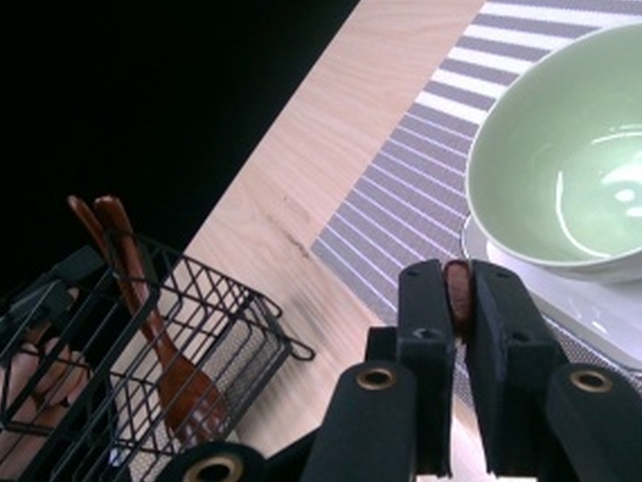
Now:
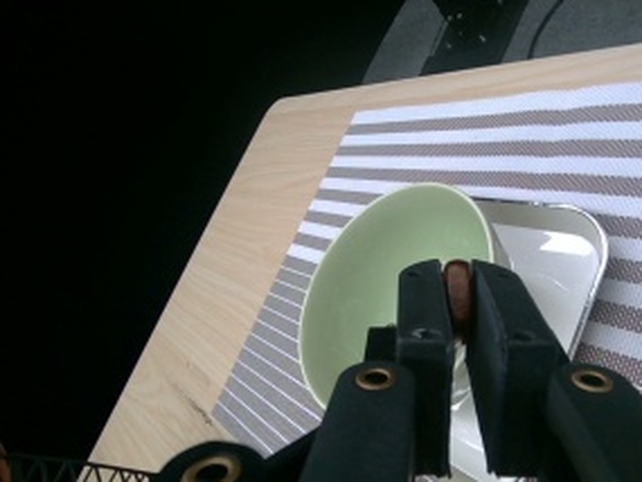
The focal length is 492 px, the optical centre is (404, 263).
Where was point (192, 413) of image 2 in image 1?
[288, 245]
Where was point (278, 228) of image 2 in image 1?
[405, 73]
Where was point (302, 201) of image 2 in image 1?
[439, 48]
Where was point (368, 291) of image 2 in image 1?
[541, 142]
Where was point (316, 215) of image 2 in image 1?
[456, 64]
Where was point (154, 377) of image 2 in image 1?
[245, 205]
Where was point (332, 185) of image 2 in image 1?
[479, 34]
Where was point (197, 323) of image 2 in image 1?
[298, 159]
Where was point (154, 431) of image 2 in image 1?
[243, 256]
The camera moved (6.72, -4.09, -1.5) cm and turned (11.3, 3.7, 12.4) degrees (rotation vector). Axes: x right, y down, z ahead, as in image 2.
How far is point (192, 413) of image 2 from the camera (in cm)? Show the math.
In image 1: (288, 245)
Lens distortion: small
Without the rotation = (288, 245) rotated by (-11.3, -3.7, -12.4) degrees = (261, 373)
Disparity in x = 261 - 192 = 69 px
Pixels from centre = 261 - 404 = -143 px
Depth = (focal length * move right - pixels from centre * move ahead) / disparity = (492 * 6.72 - (-143) * (-1.5)) / 69 = (3306.24 - 214.5) / 69 = 3091.74 / 69 = 44.8 cm
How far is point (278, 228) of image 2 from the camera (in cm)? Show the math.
In image 1: (405, 73)
Lens distortion: small
Without the rotation = (405, 73) rotated by (-11.3, -3.7, -12.4) degrees = (345, 184)
Disparity in x = 345 - 278 = 67 px
Pixels from centre = 345 - 404 = -59 px
Depth = (focal length * move right - pixels from centre * move ahead) / disparity = (492 * 6.72 - (-59) * (-1.5)) / 67 = (3306.24 - 88.5) / 67 = 3217.74 / 67 = 48.0 cm
